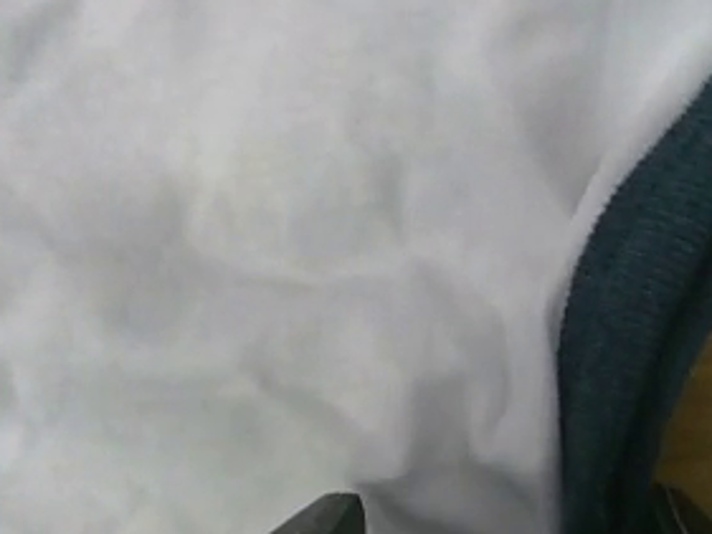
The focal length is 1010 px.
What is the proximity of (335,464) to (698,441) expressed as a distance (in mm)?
56

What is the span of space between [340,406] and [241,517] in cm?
2.6

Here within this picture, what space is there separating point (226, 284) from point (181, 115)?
0.029 metres

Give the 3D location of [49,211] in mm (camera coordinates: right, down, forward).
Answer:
(-50, -9, 181)

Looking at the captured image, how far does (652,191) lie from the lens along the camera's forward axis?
142mm

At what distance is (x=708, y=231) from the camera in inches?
5.41

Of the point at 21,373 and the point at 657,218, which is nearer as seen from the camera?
the point at 657,218

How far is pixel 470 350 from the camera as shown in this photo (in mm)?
150

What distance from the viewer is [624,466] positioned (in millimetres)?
141

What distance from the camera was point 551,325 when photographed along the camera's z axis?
146mm

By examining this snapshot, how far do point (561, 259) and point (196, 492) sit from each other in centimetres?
7.1

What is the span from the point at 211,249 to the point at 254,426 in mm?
30

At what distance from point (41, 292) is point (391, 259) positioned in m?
0.061

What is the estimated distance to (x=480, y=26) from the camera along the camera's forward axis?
0.508 feet

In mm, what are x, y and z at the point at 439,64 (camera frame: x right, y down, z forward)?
(13, -31, 157)

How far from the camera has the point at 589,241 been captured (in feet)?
0.481

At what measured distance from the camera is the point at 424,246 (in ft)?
0.513

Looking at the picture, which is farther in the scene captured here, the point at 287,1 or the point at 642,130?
the point at 287,1

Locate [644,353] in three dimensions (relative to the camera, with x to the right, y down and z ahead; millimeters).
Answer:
(41, 12, 139)

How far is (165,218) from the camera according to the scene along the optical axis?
0.173 meters
